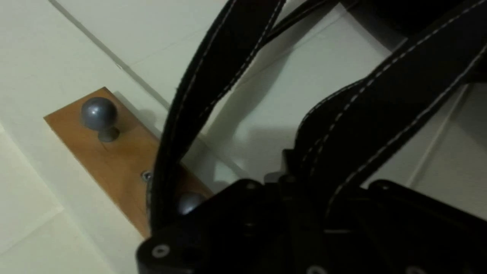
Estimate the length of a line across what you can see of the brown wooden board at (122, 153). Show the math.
True size ≈ 4.4 cm
Edge pixels: (93, 178), (149, 131)
Size in pixels = sqrt((149 - 93)^2 + (178 - 131)^2) = 73 px
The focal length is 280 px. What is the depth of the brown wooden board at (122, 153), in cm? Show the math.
Distance from the camera = focal length * true size / size in pixels = 280 * 4.4 / 73 = 16.9 cm
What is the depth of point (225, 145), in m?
0.226
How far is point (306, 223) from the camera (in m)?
0.091
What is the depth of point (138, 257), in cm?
8.0
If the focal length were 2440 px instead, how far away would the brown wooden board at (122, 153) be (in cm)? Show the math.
Distance from the camera = focal length * true size / size in pixels = 2440 * 4.4 / 73 = 147.1 cm
